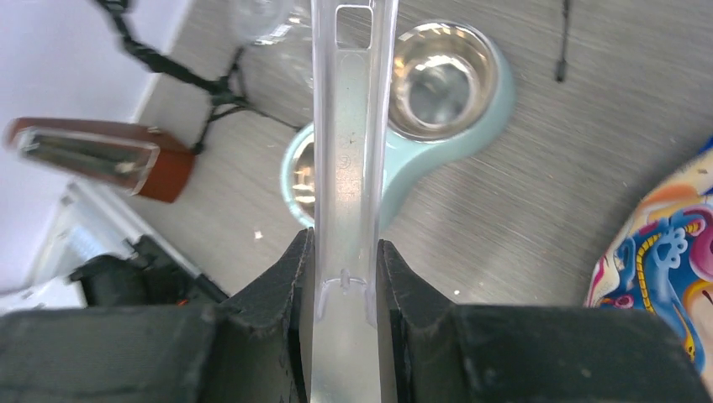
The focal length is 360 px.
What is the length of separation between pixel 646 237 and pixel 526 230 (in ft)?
0.508

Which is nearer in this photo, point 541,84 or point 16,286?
point 541,84

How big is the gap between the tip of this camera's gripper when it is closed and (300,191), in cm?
31.2

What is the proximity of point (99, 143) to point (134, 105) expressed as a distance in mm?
203

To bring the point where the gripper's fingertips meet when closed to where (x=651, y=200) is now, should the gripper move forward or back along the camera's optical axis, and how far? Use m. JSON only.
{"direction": "forward", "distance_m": 0.115}

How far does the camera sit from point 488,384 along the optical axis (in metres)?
0.034

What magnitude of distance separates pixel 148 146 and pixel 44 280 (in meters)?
0.418

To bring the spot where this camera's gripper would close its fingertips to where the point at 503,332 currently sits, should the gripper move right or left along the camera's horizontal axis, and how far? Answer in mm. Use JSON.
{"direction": "right", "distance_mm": 17}

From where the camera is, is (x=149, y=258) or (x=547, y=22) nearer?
(x=547, y=22)

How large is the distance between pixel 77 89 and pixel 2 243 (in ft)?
0.998

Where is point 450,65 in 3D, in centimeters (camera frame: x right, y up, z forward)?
(10.5, 15.7, 41.5)

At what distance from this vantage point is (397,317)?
7.5 cm

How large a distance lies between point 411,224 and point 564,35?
0.267 meters

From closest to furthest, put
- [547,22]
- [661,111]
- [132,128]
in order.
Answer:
1. [661,111]
2. [547,22]
3. [132,128]

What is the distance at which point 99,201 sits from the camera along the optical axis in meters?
0.638

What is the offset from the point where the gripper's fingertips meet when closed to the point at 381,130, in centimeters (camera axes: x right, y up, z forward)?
(1.2, 4.4, -1.2)

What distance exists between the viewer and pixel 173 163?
0.535 m

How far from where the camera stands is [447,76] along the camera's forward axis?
419 mm

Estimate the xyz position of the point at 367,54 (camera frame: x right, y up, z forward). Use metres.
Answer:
(0.003, 0.049, 0.120)

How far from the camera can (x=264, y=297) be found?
0.083 m

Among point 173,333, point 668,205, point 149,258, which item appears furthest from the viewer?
point 149,258

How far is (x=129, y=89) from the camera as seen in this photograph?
656 millimetres

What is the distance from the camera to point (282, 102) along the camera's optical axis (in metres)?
0.515

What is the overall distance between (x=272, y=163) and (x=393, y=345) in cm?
46.4

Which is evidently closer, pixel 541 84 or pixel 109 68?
pixel 541 84

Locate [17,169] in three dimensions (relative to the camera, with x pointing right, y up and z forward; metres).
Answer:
(-0.554, 0.055, 0.585)

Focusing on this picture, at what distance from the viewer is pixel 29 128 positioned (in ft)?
1.325
